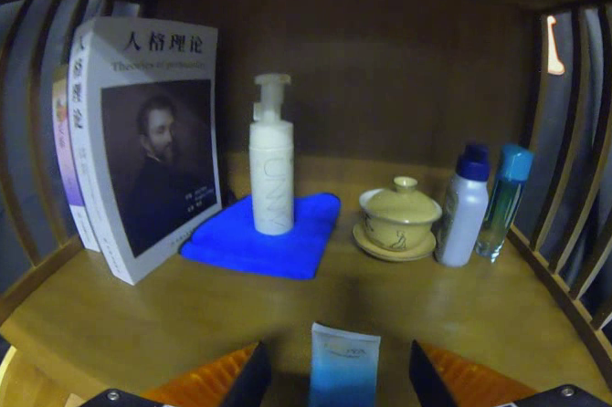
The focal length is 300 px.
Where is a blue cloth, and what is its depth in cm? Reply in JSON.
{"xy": [226, 244], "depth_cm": 27.1}
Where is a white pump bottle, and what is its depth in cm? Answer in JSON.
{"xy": [270, 131], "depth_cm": 26.0}
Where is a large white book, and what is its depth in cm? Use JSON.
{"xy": [141, 58], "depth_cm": 17.0}
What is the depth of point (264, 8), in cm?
27.5
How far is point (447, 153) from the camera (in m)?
0.362
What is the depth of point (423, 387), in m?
0.119
